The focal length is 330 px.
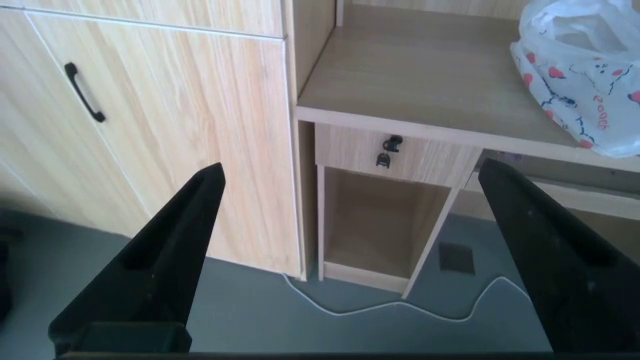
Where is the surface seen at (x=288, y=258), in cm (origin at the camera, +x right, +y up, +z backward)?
(-8.6, -20.9, -93.8)

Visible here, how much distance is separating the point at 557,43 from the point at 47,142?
3.522ft

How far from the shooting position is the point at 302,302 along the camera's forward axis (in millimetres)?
1027

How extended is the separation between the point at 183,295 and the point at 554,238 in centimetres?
10.6

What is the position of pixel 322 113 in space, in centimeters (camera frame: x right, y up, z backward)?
(0.6, 12.0, -56.0)

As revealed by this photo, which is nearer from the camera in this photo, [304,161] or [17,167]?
[304,161]

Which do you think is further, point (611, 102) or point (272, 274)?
point (272, 274)

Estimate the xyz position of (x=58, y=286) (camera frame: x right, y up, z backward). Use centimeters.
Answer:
(-80.4, -31.4, -102.2)

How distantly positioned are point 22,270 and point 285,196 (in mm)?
945

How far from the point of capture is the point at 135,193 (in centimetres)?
86.8

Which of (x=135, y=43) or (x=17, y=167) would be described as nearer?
(x=135, y=43)

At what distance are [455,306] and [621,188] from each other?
59.4 centimetres

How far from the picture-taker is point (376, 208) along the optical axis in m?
1.107

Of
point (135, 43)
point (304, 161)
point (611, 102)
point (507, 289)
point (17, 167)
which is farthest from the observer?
point (507, 289)

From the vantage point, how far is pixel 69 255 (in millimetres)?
1085

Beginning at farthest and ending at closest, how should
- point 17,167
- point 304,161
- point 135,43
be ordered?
point 17,167 > point 304,161 > point 135,43

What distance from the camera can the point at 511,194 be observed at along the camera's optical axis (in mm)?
111

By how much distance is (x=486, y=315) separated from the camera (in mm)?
1018

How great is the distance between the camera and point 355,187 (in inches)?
44.92

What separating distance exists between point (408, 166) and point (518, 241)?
52.5 cm

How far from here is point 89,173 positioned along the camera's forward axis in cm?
85.2

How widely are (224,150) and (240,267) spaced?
0.546 m

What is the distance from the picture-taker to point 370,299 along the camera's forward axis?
103.9 centimetres
